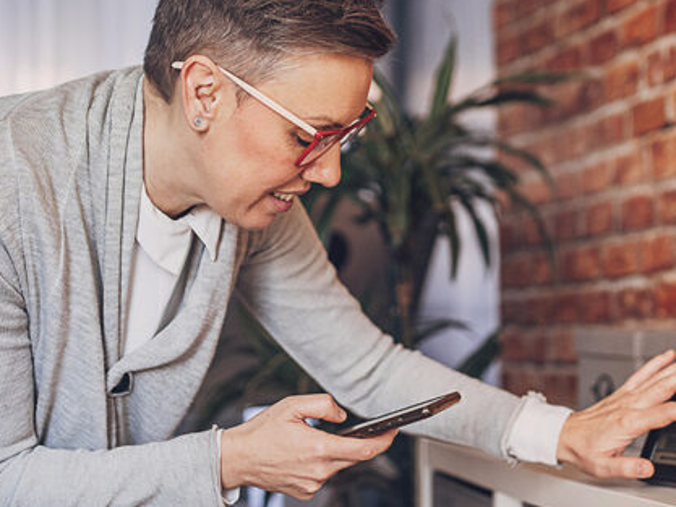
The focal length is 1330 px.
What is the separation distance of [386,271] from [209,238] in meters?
1.24

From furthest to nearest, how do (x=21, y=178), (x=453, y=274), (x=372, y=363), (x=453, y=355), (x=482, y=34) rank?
(x=453, y=355) → (x=482, y=34) → (x=453, y=274) → (x=372, y=363) → (x=21, y=178)

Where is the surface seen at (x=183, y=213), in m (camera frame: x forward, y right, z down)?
(1.67, -0.19, -0.05)

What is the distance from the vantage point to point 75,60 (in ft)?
19.8

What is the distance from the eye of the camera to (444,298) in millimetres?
4652

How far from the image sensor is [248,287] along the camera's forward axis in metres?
1.89

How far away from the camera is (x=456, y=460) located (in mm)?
2022

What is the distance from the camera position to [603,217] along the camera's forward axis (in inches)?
109

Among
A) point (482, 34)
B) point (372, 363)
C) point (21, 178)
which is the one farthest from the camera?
point (482, 34)

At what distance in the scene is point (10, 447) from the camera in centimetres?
147

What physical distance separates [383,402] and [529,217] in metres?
1.40

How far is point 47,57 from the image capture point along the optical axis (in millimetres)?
6006

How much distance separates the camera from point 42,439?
157cm

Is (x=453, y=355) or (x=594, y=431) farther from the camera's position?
(x=453, y=355)

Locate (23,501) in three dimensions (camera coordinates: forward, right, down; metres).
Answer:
(1.45, -0.34, 0.27)

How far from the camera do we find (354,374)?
188 cm

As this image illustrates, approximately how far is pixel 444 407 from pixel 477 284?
2.76 m

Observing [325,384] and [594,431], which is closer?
[594,431]

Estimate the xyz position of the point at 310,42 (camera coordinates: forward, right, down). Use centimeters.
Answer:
(148, -3, -23)

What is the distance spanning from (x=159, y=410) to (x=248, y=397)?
1115mm

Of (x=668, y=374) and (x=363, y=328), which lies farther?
(x=363, y=328)

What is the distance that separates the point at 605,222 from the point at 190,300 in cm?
136

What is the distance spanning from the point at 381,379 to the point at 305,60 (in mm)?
558
